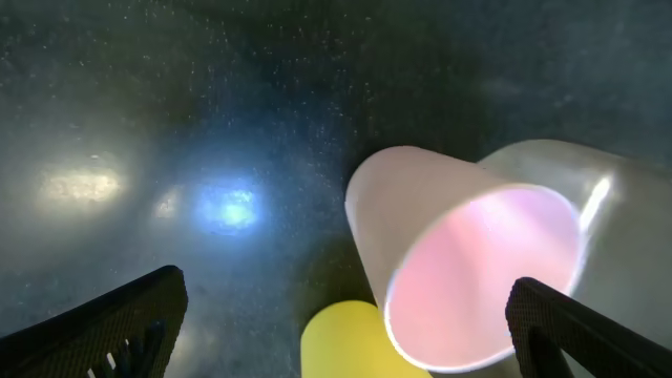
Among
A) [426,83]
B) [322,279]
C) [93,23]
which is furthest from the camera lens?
[322,279]

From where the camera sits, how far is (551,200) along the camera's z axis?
0.125m

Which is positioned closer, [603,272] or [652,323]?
[603,272]

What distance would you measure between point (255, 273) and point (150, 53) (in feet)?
0.381

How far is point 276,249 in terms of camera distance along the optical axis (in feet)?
0.604

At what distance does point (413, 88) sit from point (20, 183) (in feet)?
0.590

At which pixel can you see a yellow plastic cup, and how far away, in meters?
(352, 341), 0.180 meters

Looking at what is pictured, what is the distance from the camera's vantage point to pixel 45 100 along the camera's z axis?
0.422ft

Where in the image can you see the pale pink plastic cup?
(461,261)

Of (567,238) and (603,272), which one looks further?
(603,272)

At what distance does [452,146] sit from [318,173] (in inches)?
3.19

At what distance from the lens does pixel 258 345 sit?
20.3 centimetres

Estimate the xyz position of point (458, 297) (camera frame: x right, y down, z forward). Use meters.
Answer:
(0.057, 0.047, 0.149)

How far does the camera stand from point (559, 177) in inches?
9.33

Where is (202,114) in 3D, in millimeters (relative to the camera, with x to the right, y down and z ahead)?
(-55, -33, 148)

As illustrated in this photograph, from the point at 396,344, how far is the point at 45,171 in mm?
153

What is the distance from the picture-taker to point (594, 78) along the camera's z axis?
212 mm

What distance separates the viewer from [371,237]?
0.447ft

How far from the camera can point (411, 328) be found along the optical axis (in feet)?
0.431
